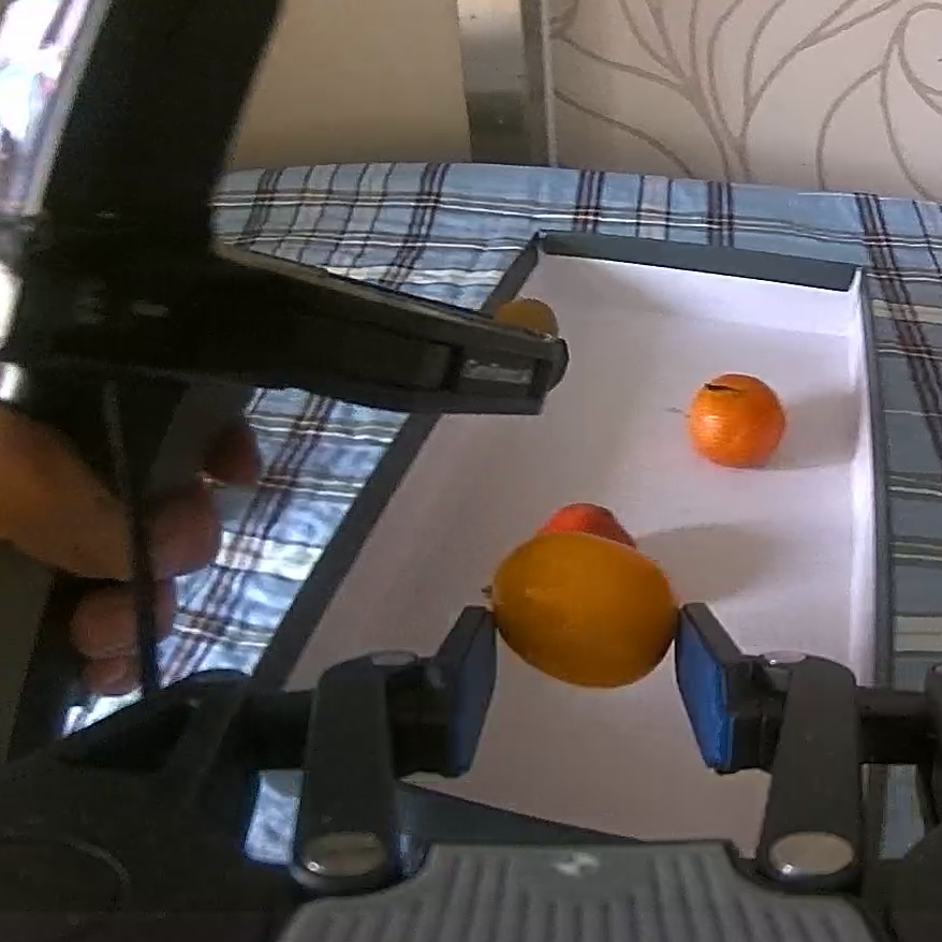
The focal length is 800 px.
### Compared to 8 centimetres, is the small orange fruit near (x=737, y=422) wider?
nope

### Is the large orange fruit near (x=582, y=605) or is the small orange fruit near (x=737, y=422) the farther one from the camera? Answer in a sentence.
Seen from the camera, of the large orange fruit near (x=582, y=605) and the small orange fruit near (x=737, y=422) the further one is the small orange fruit.

